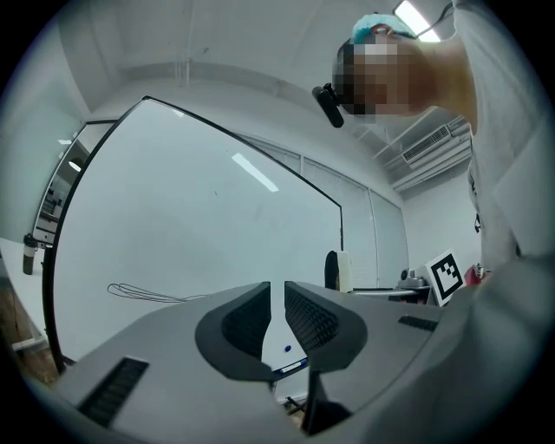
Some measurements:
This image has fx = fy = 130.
<question>Please compute the straight-line distance between the spot at pixel (x=316, y=173) and the spot at pixel (x=235, y=281). Use centimeters. No need to be exact. Leave out the unit.</question>
<answer>137</answer>
<question>How far does the camera sit from the spot at pixel (x=345, y=257)? Use centimeters. No need to be exact. Leave out the unit.</question>
<answer>19</answer>
<question>What distance is the spot at pixel (x=201, y=127) from the camera at? Use centimeters. No need to be exact. Leave out the unit.</question>
<answer>37</answer>
<question>Find the depth of the spot at pixel (x=235, y=281). Use centimeters. No need to be exact. Leave out the unit.</question>
<answer>36</answer>
<question>Who's farther from the camera here, the spot at pixel (x=316, y=173) or the spot at pixel (x=191, y=117)?</question>
<answer>spot at pixel (x=316, y=173)</answer>
<question>How far away from the viewer does the spot at pixel (x=322, y=185) sit? Use centimeters. No need to be exact. Leave out the unit.</question>
<answer>136</answer>
<question>What's the depth to the spot at pixel (x=252, y=254)? Use centimeters. No need to be exact. Leave out the unit.</question>
<answer>41</answer>
